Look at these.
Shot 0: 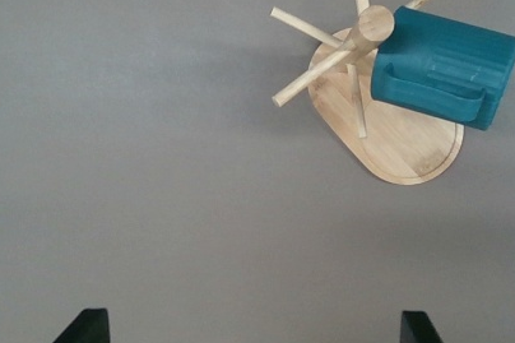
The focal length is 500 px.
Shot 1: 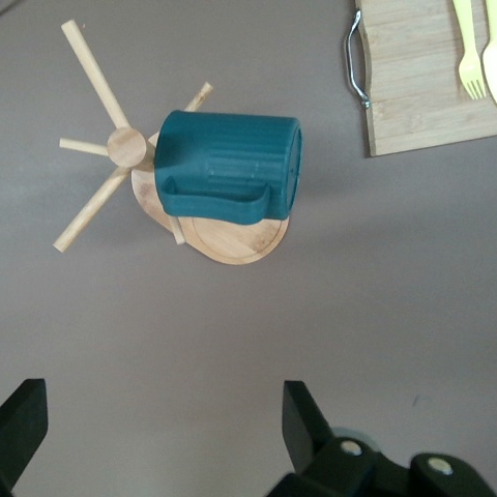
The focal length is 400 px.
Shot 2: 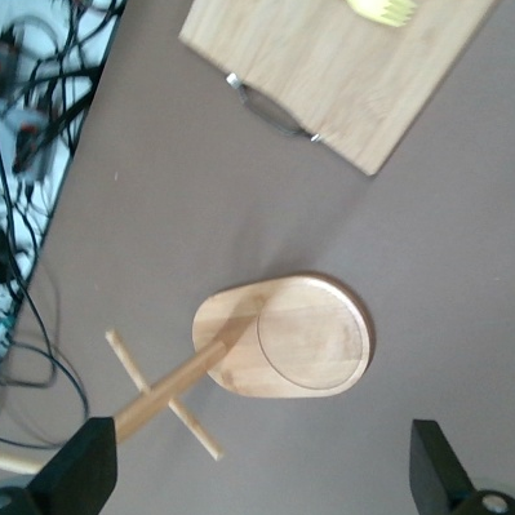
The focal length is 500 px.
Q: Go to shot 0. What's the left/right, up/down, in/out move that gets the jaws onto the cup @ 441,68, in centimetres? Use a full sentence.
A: The three-part move needed to put the fingertips on the cup @ 441,68 is 12.7 cm to the right, 10.8 cm up and 21.7 cm forward.
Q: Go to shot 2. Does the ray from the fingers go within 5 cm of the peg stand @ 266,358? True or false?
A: False.
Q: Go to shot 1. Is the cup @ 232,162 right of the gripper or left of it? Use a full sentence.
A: In the photo, the cup @ 232,162 is found to the right of the gripper.
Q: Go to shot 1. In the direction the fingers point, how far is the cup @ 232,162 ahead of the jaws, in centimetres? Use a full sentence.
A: Moving straight along its axis, the tool tip reaches the level of the cup @ 232,162 after 12.6 cm.
